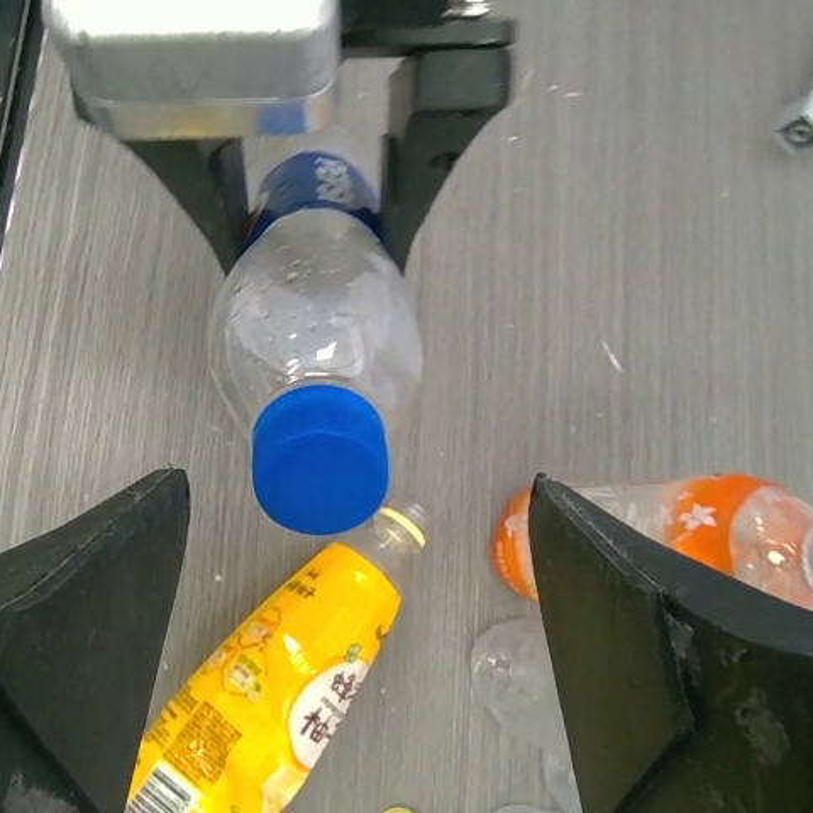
Question: Toward the bottle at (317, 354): does the yellow label go closer to the camera or farther from the camera?
(A) closer (B) farther
Answer: A

Question: If someone slid the yellow label over to the blue cap at (320, 447), would it travel up or down in the frame?
(A) up (B) down
Answer: A

Question: Is the yellow label farther from the camera than the blue cap at (320, 447)? Select farther if so, closer if not.
(A) farther (B) closer
Answer: A

Question: Is the width of the blue cap at (320, 447) greater than 4 cm?
(A) Yes (B) No
Answer: B

Question: To sit in the horizontal centre of the image, should the yellow label move right or left?
(A) left (B) right
Answer: B

